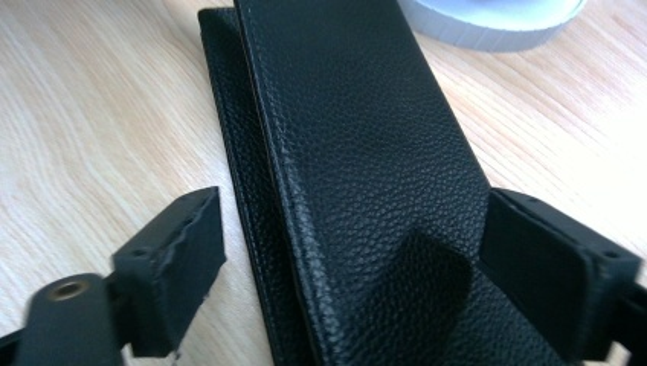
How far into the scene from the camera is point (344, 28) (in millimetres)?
125

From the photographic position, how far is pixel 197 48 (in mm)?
151

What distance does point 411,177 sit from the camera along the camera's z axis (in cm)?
9.7

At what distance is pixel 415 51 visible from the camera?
135 mm

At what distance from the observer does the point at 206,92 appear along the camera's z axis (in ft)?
0.468

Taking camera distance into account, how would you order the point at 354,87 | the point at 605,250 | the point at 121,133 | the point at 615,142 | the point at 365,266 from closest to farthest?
1. the point at 605,250
2. the point at 365,266
3. the point at 354,87
4. the point at 121,133
5. the point at 615,142

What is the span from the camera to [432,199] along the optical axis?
0.096 metres

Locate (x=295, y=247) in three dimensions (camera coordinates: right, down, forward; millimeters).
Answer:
(-7, 17, 87)

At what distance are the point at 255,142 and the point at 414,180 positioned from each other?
65 mm

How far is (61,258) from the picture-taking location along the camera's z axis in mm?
108

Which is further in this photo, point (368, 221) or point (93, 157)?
point (93, 157)

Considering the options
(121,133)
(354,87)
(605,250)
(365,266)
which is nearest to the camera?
(605,250)

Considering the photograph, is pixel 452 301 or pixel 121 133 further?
pixel 121 133

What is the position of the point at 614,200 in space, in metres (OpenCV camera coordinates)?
(0.139, 0.009, 0.157)

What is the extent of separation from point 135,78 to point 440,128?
0.125 m

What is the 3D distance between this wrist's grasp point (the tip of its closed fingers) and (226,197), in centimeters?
4.7

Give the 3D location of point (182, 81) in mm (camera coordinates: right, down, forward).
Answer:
(-61, -44, 142)

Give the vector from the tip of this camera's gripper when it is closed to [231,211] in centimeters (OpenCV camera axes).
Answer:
(-4.3, 0.4, 1.1)

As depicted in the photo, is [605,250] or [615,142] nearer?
[605,250]

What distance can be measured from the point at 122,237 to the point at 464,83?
0.169m

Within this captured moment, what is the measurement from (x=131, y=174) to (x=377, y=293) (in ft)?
0.324

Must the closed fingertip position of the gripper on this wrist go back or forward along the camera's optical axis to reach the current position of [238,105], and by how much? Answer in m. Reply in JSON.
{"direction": "forward", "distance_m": 0.023}

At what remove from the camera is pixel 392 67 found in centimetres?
12.2

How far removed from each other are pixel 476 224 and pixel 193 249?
0.077m

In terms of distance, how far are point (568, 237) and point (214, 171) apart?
0.112m

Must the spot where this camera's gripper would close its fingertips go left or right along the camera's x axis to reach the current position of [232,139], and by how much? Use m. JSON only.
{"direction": "left", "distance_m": 0.044}

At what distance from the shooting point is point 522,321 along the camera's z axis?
8.5cm
